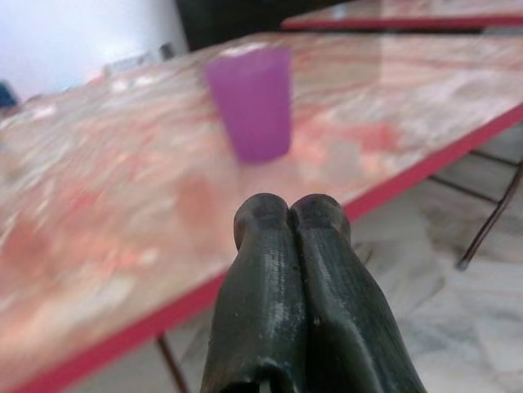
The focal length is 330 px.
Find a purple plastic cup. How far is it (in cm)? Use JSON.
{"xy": [249, 83], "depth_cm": 24.3}
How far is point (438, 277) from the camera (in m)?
0.977
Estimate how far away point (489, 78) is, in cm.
36.2
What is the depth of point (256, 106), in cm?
25.5
